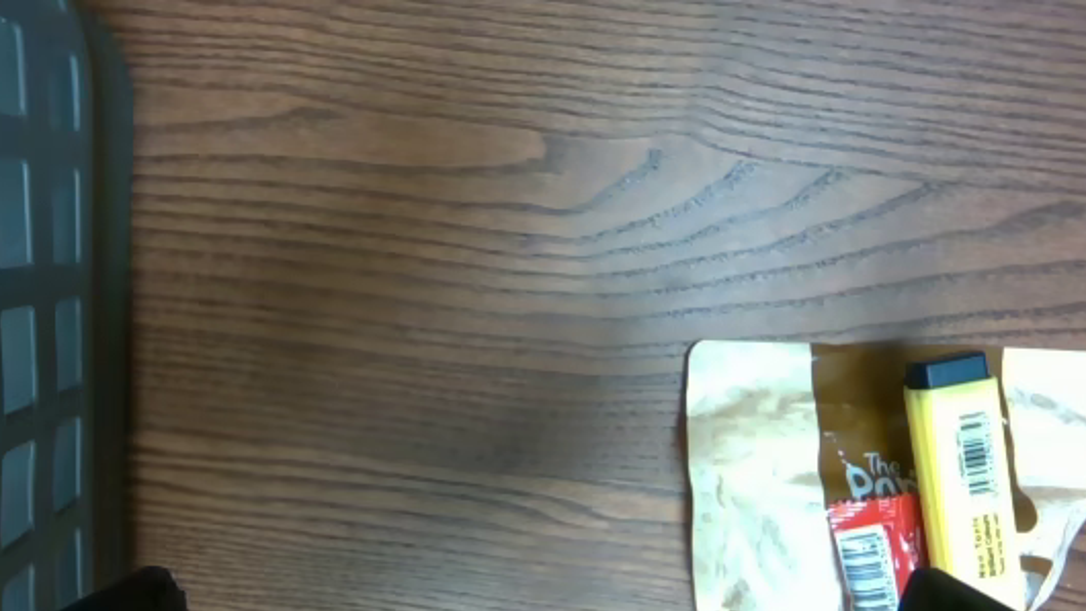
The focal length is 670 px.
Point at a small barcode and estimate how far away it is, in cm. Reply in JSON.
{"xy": [974, 423], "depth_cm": 20.2}
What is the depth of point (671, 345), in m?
0.24
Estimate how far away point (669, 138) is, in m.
0.23
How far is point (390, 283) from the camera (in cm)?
23.9
